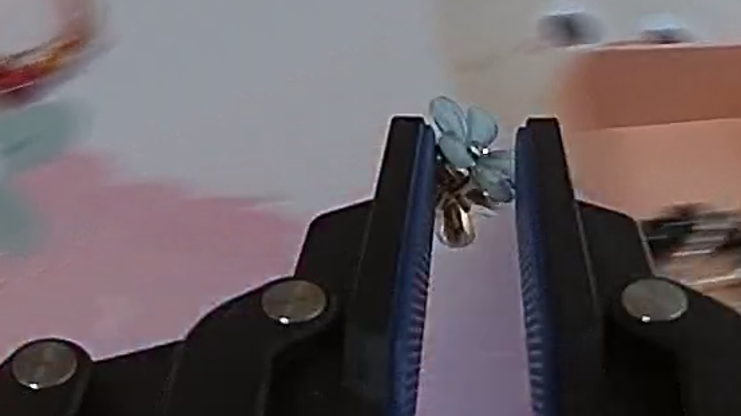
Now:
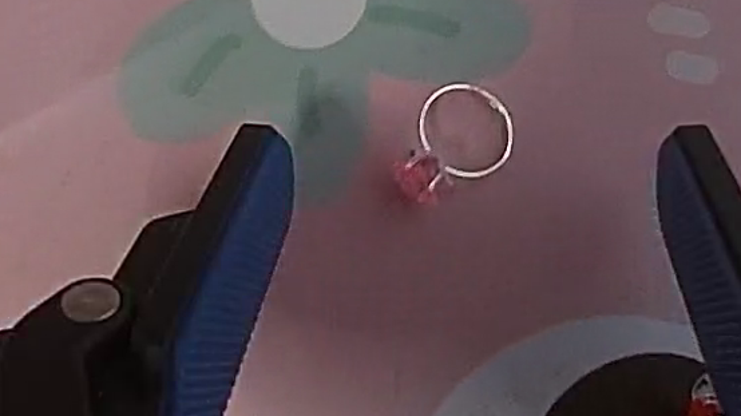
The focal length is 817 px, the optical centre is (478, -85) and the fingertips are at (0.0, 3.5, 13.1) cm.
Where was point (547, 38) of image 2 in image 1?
[47, 264]
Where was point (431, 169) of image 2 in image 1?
out of view
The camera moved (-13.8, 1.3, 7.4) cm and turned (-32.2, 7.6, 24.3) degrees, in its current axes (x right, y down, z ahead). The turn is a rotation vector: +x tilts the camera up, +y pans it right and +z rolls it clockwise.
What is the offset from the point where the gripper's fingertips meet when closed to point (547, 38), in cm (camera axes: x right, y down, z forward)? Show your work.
In image 1: (47, 264)
Lens distortion: too large to triangulate
Depth ≈ 14.8 cm
Right of the camera = (x − centre x) × depth / focal length = (547 − 478) × 14.8 / 817 = 1.2 cm
Down from the camera = (y − centre y) × depth / focal length = (38 − (-85)) × 14.8 / 817 = 2.2 cm
From the fingertips = (right, down, depth) − fingertips = (1.2, 2.2, 14.8) − (0.0, 3.5, 13.1) = (1.2, -1.3, 1.7) cm
Between the fingers? no
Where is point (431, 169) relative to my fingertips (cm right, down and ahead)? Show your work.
In image 1: out of view, so can't triangulate
Depth ≈ 13.6 cm
Right of the camera ≈ -0.8 cm
Down from the camera ≈ 4.4 cm
From the fingertips = (right, down, depth) − fingertips = (-0.8, 4.4, 13.6) − (0.0, 3.5, 13.1) = (-0.8, 0.9, 0.5) cm
Between the fingers? maybe
